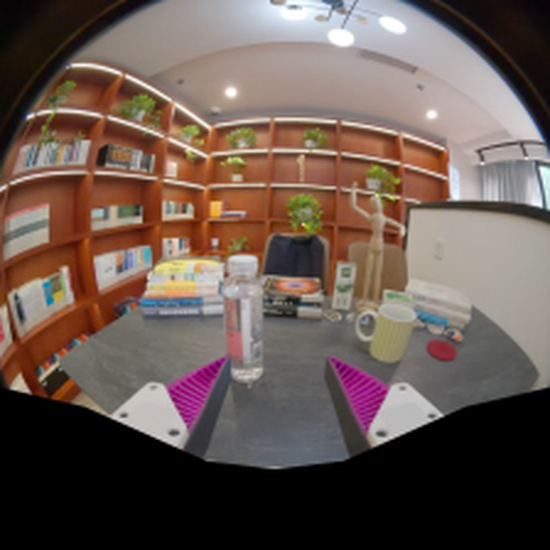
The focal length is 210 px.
1. Estimate how far from the lens the dark chair seen at (x=295, y=259) is.
1.22 m
2. Estimate how far from the lens the pale green mug seen at (x=391, y=330) is.
0.34 m
3. Estimate how far from the lens pixel (x=276, y=155) is.
2.41 m
4. Estimate how far from the lens pixel (x=246, y=138) is.
2.22 m
5. Estimate how far from the lens the grey table seen at (x=283, y=406) is.
0.26 m
